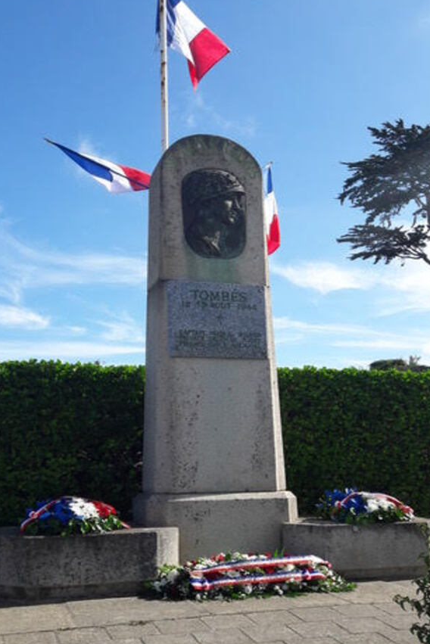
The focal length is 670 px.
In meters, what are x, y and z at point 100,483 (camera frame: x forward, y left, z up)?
(7.21, 1.24, -1.75)

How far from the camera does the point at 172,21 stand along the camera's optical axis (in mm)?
10452

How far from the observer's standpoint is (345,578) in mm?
6180

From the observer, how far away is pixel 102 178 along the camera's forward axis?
10169mm

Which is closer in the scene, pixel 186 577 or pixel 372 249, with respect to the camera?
pixel 186 577

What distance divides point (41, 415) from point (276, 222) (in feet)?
17.7

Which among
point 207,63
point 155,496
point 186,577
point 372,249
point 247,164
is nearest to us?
point 186,577

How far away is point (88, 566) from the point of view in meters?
5.48

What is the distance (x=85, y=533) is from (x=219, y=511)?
4.37ft

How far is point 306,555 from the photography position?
20.2 ft

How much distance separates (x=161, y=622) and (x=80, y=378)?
10.8ft

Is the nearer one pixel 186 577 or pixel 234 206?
pixel 186 577

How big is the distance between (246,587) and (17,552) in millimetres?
1876

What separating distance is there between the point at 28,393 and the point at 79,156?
4.51 metres

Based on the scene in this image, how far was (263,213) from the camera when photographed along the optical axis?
752 cm

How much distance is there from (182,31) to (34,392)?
6350 mm

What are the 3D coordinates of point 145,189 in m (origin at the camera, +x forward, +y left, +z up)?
(10.39, 1.09, 2.08)

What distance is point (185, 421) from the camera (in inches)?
257

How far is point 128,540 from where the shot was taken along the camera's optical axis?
5.59 meters

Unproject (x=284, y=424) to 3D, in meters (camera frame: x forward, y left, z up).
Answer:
(7.90, -0.82, -1.21)

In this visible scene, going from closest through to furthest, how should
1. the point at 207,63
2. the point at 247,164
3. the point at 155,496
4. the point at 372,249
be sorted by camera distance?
the point at 155,496
the point at 247,164
the point at 207,63
the point at 372,249

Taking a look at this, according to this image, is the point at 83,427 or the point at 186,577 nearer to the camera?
the point at 186,577

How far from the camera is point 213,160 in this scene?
7.37 meters
